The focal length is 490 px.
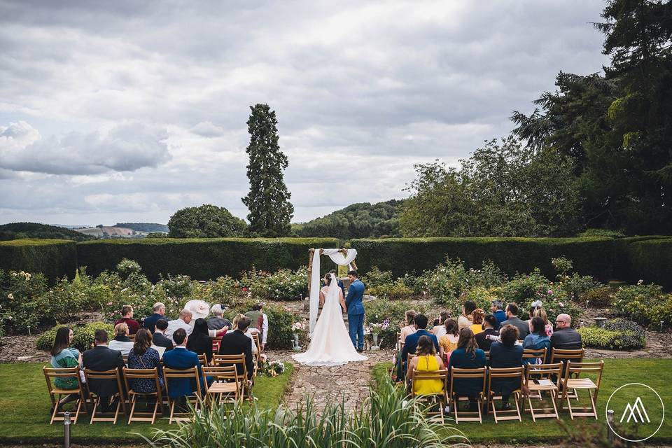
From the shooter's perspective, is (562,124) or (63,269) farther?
(562,124)

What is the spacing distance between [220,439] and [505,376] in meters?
4.01

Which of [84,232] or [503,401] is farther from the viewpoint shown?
[84,232]

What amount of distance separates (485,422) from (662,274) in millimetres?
13561

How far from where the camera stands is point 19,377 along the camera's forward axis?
9.37 meters

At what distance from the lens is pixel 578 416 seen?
6902mm

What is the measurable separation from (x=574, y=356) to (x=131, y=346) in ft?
22.2

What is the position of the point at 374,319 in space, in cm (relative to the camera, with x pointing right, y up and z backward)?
(95, -239, -1234)

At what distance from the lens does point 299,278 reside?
1822 centimetres

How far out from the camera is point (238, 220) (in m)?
43.1

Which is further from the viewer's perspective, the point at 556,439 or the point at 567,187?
the point at 567,187

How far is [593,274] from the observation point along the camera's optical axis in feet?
65.7

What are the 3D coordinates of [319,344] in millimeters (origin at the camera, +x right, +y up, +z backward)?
(-354, -2584, -10633)

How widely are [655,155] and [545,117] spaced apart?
34.0 feet

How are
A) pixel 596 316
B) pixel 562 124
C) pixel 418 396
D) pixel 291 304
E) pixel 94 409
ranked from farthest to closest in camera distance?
pixel 562 124 > pixel 291 304 > pixel 596 316 > pixel 94 409 > pixel 418 396

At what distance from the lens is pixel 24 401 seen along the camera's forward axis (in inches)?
313

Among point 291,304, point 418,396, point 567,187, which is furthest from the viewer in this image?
point 567,187

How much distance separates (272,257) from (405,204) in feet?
34.5

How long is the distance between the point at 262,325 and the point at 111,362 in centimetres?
356

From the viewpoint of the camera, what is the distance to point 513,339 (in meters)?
6.90

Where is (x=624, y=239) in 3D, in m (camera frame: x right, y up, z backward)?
(11.51, -0.60, -19.69)

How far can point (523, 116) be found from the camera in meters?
34.4

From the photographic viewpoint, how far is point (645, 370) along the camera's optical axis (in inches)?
365
